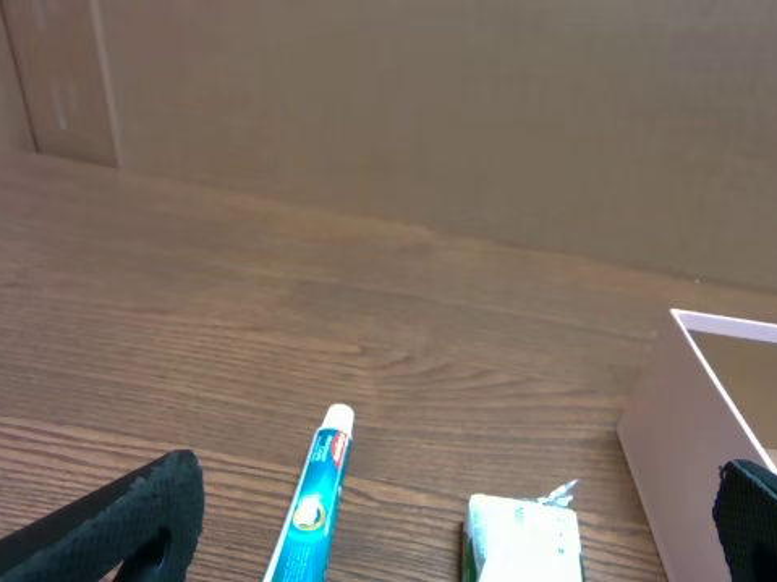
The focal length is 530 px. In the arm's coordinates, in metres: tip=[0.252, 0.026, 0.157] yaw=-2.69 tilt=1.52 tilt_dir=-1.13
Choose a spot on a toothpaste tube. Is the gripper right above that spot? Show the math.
Toothpaste tube: at (316, 495)
Going straight down, the gripper lands: below the picture
Error right in the picture ≈ -0.045 m
Error up in the picture ≈ 0.112 m
Picture right, in the arm's axes = (cos(yaw), sin(yaw)) = (cos(-2.69), sin(-2.69)) = (-0.900, -0.436)
Picture up, in the arm's axes = (-sin(yaw), cos(yaw)) = (0.436, -0.900)
Move = error right * picture right + error up * picture up = -0.045 * (-0.900, -0.436) + 0.112 * (0.436, -0.900) = (0.089, -0.081) m
New position = tip + move = (0.252, 0.026) + (0.089, -0.081) = (0.341, -0.055) m
Distance to move = sqrt(0.089^2 + (-0.081)^2) = 0.120 m
Lined up (within 0.02 m)? 0.120 >= 0.02, so no
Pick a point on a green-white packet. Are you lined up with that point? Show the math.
Green-white packet: at (518, 542)
Going straight down, the gripper lands: below the picture
Error right in the picture ≈ 0.054 m
Error up in the picture ≈ 0.091 m
Picture right, in the arm's axes = (cos(yaw), sin(yaw)) = (cos(-2.69), sin(-2.69)) = (-0.900, -0.436)
Picture up, in the arm's axes = (-sin(yaw), cos(yaw)) = (0.436, -0.900)
Move = error right * picture right + error up * picture up = 0.054 * (-0.900, -0.436) + 0.091 * (0.436, -0.900) = (-0.009, -0.105) m
New position = tip + move = (0.252, 0.026) + (-0.009, -0.105) = (0.243, -0.079) m
Distance to move = sqrt((-0.009)^2 + (-0.105)^2) = 0.105 m
Lined up (within 0.02 m)? 0.105 >= 0.02, so no
